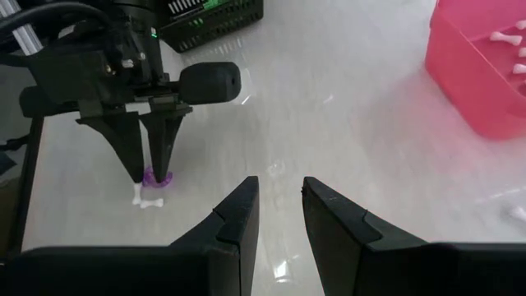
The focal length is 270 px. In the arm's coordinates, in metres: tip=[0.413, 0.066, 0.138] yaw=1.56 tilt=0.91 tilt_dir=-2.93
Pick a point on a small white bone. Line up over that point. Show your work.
Small white bone: at (514, 39)
Where the gripper would land: (319, 247)
Offset right in the picture ≈ 0.207 m
Offset up in the picture ≈ 0.184 m
Picture right, in the arm's axes = (cos(yaw), sin(yaw)) = (cos(1.56), sin(1.56)) = (0.011, 1.000)
Picture up, in the arm's axes = (-sin(yaw), cos(yaw)) = (-1.000, 0.011)
Move = offset right × picture right + offset up × picture up = 0.207 × (0.011, 1.000) + 0.184 × (-1.000, 0.011) = (-0.182, 0.209) m
Goal = tip + move = (0.413, 0.066) + (-0.182, 0.209) = (0.231, 0.275) m
Distance to move = √((-0.182)² + 0.209²) = 0.277 m
Lined up before moving (within 0.02 m)? 0.277 ≥ 0.02, so no
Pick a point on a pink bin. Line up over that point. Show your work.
Pink bin: at (470, 62)
Where the gripper would land: (319, 247)
Offset right in the picture ≈ 0.135 m
Offset up in the picture ≈ 0.123 m
Picture right, in the arm's axes = (cos(yaw), sin(yaw)) = (cos(1.56), sin(1.56)) = (0.011, 1.000)
Picture up, in the arm's axes = (-sin(yaw), cos(yaw)) = (-1.000, 0.011)
Move = offset right × picture right + offset up × picture up = 0.135 × (0.011, 1.000) + 0.123 × (-1.000, 0.011) = (-0.122, 0.136) m
Goal = tip + move = (0.413, 0.066) + (-0.122, 0.136) = (0.291, 0.202) m
Distance to move = √((-0.122)² + 0.136²) = 0.183 m
Lined up before moving (within 0.02 m)? 0.183 ≥ 0.02, so no
